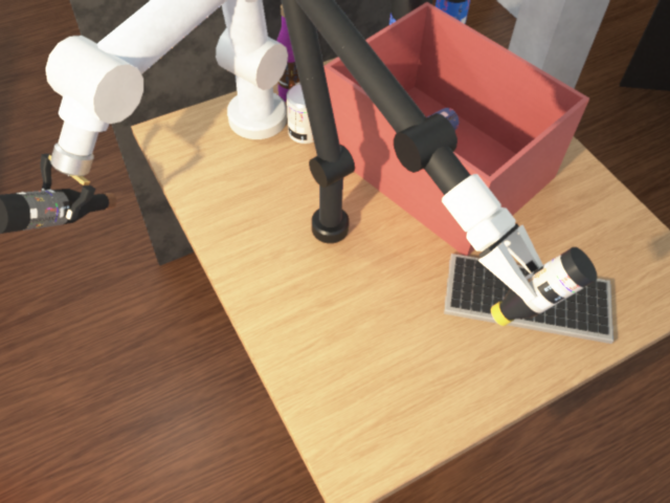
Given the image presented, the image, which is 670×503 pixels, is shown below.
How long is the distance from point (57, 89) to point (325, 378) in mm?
632

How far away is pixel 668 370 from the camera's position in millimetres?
2172

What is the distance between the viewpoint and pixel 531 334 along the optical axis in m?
1.20

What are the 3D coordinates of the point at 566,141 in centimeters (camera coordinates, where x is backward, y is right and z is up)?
(-131.7, 45.5, 21.5)

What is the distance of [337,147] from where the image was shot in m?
1.14

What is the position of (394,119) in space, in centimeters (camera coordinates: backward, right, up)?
(-86.5, 7.6, 16.9)

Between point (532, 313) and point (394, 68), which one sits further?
point (394, 68)

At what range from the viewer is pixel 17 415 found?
203.5 centimetres

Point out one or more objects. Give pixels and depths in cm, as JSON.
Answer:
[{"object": "bottle", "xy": [38, 209], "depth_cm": 106.9}]

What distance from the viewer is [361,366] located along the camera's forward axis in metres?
1.16

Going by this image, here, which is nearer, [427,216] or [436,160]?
[436,160]

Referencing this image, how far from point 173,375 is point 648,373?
1522 mm

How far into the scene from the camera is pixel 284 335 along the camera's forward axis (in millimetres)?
1191

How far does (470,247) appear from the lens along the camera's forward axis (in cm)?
127.7

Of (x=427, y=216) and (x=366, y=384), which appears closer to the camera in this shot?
(x=366, y=384)

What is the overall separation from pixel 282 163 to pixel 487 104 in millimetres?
456

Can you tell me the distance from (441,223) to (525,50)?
161.2 centimetres

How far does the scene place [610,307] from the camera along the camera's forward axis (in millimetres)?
1225
